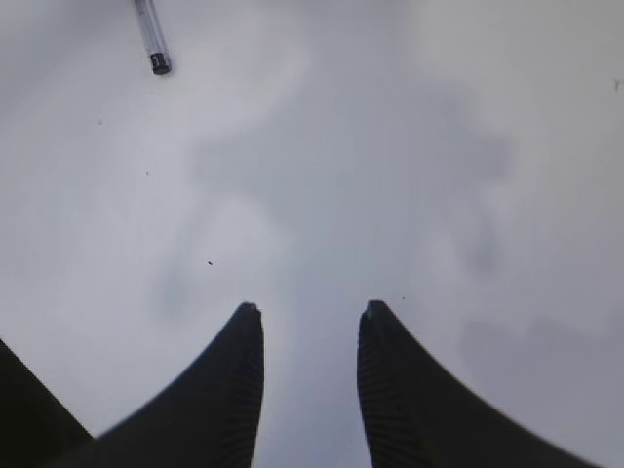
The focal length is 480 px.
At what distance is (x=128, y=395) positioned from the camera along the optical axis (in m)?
0.247

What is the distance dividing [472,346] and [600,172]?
11.1 cm

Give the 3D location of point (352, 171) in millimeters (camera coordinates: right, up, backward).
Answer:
(20, 23, -249)

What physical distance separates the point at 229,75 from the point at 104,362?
0.161 m

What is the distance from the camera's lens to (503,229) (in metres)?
0.247

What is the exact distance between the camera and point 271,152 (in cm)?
25.0

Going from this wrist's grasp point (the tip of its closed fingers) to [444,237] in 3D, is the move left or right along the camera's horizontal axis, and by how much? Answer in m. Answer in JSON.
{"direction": "right", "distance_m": 0.068}

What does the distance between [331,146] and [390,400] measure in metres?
0.179

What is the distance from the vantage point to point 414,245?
0.247m

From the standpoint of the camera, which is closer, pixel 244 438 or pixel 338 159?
pixel 244 438

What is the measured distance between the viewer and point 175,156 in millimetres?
251

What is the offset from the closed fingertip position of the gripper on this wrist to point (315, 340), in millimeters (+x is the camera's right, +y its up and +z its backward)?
(2, -39, -125)

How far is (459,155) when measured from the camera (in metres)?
0.249

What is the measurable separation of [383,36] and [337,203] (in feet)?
0.297

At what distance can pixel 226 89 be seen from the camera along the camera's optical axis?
251mm

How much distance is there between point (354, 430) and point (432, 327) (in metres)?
0.066

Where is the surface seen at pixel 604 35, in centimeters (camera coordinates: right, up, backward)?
(15.1, 9.3, -25.0)

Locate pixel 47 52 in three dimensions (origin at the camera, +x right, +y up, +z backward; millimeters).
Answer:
(-140, 86, -253)

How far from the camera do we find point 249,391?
0.093 meters

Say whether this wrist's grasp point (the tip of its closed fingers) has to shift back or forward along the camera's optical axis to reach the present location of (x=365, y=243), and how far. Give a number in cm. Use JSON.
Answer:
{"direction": "forward", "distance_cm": 12.7}

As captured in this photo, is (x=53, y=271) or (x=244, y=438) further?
(x=53, y=271)

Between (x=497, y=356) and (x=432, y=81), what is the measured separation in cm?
14.5

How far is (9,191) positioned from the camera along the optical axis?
25.1 cm

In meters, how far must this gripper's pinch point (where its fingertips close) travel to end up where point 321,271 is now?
0.126
